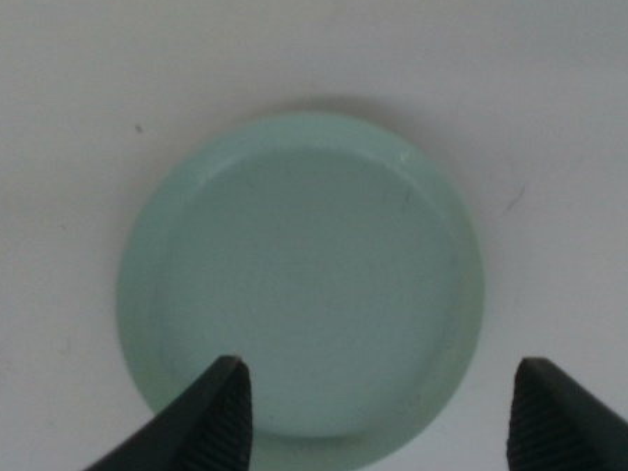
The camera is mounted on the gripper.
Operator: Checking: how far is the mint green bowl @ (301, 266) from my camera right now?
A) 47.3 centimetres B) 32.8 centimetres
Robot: B)
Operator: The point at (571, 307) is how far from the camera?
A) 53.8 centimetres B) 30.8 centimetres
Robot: B)
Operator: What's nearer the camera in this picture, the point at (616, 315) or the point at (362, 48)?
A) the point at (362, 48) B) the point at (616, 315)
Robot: B)
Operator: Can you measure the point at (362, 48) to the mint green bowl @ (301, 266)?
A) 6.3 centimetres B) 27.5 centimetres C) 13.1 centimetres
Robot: C)
